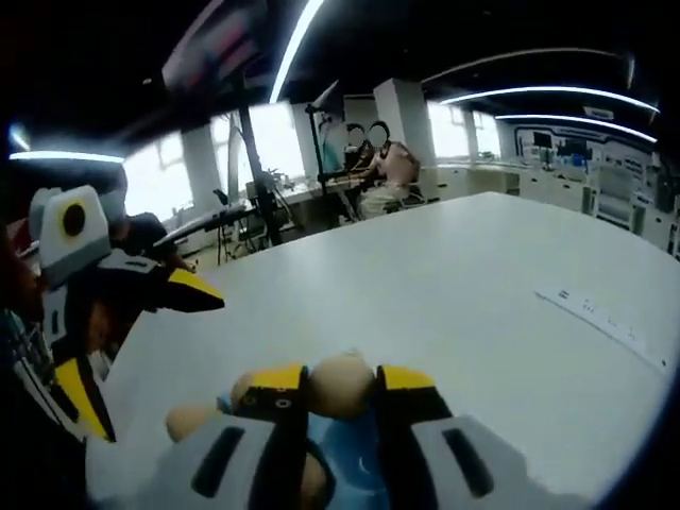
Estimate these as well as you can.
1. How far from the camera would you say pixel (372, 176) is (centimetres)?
Looks like 210.8 cm.
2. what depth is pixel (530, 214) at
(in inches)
Around 17.8 in.
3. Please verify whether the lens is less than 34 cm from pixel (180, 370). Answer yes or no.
yes
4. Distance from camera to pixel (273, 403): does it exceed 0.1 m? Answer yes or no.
no
